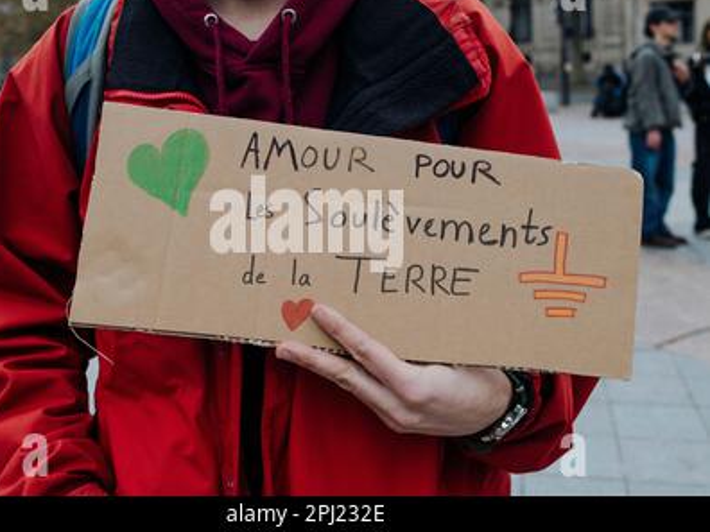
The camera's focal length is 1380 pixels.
What is the length of the cardboard sign located at (388, 255) at its widest or tallest, whichever is longer? Answer in a sentence. The span of the cardboard sign located at (388, 255) along its longest direction is 43.4 cm.
